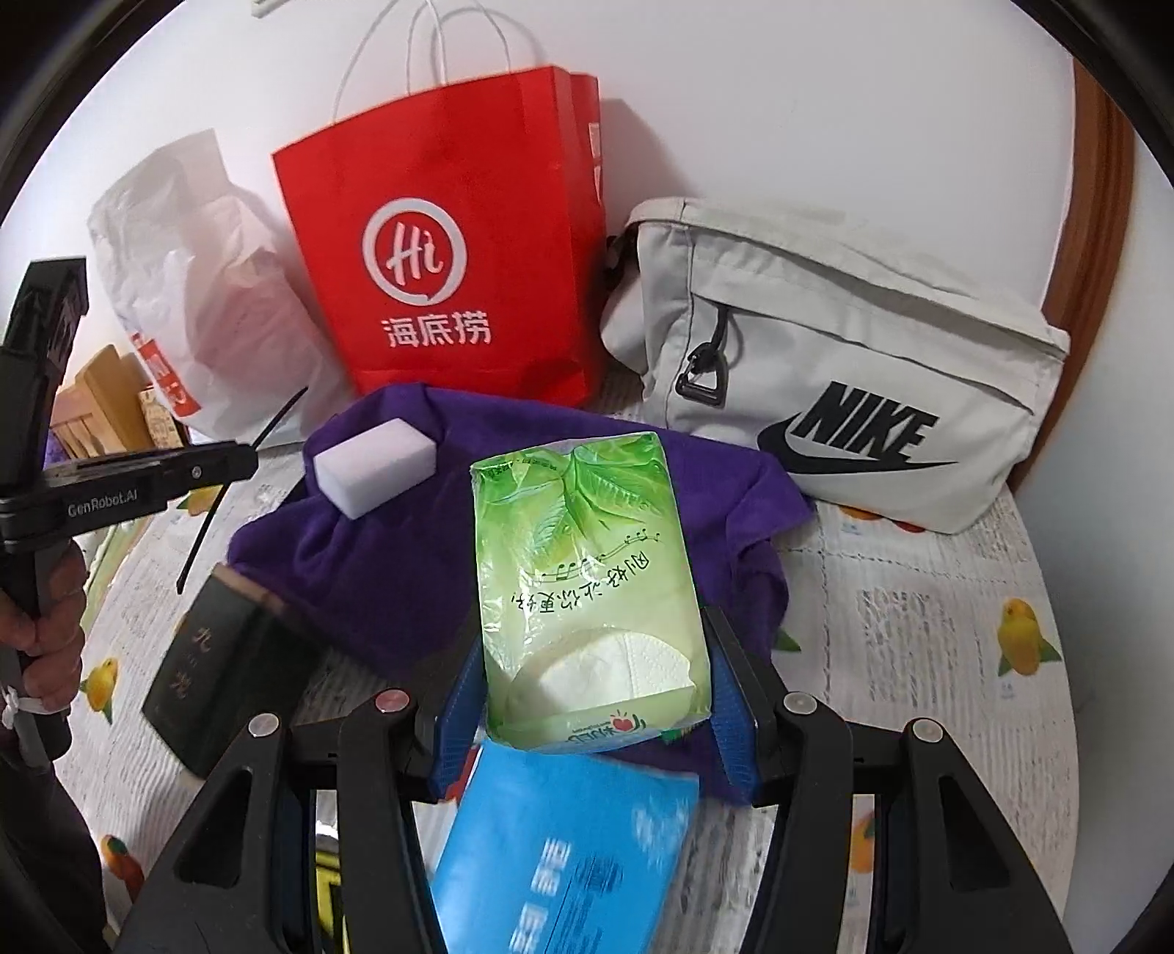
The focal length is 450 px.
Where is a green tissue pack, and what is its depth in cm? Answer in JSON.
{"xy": [596, 660], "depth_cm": 9.3}
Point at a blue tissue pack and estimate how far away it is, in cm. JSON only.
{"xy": [560, 853], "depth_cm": 12.5}
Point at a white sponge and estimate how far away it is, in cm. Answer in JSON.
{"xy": [389, 459], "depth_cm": 29.5}
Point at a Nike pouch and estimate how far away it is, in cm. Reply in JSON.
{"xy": [899, 382], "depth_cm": 22.3}
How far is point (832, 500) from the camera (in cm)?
29.0
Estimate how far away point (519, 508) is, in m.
0.107
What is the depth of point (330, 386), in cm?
37.2
